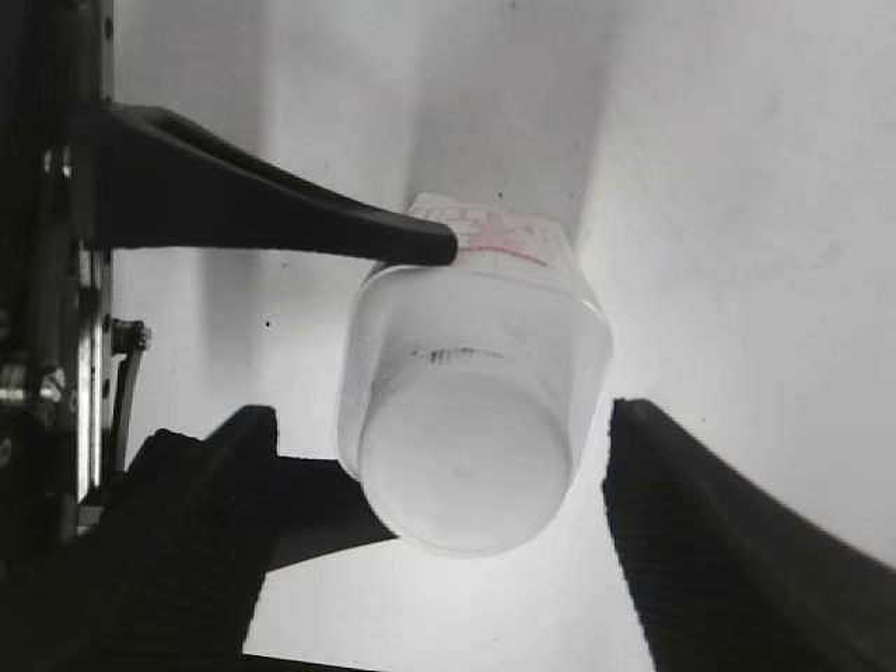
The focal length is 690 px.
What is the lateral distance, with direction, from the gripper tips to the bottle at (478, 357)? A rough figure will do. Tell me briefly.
Looks like 6 millimeters right.

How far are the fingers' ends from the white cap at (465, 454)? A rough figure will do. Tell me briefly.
approx 4 millimeters

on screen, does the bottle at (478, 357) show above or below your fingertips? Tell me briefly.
In the camera image, the bottle at (478, 357) is above the fingertips.

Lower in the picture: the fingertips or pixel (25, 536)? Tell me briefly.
In the picture, pixel (25, 536) appears lower than the fingertips.

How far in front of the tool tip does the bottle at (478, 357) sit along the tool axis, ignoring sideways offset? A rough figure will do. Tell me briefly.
About 11 millimeters along the axis.

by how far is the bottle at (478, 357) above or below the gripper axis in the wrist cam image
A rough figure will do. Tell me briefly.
Moving 14 millimeters up aligns it.

